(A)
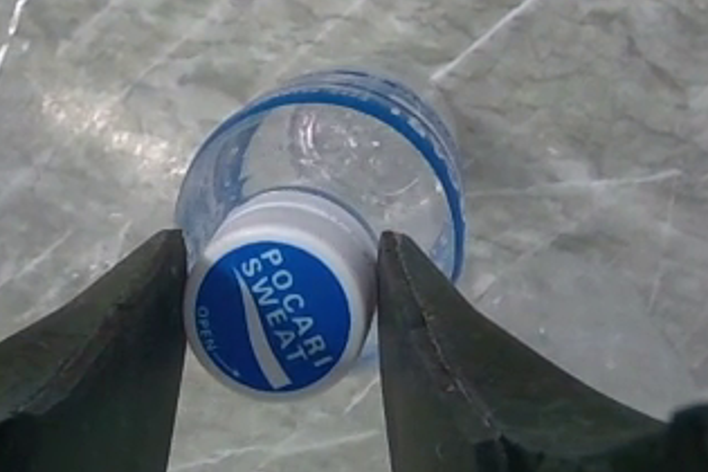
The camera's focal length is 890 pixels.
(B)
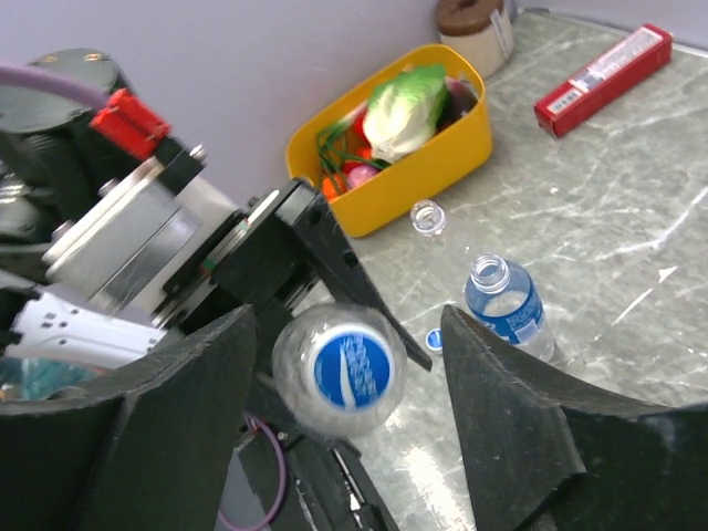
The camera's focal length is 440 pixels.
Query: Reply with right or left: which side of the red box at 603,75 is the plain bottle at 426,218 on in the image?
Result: left
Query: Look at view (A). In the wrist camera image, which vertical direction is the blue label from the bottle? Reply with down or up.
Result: down
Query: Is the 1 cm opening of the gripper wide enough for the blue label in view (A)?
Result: no
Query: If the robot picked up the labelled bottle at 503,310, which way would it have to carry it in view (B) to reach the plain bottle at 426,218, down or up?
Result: up
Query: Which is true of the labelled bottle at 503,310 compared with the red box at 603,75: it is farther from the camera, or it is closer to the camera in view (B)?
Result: closer
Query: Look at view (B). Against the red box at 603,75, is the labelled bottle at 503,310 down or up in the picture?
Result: down
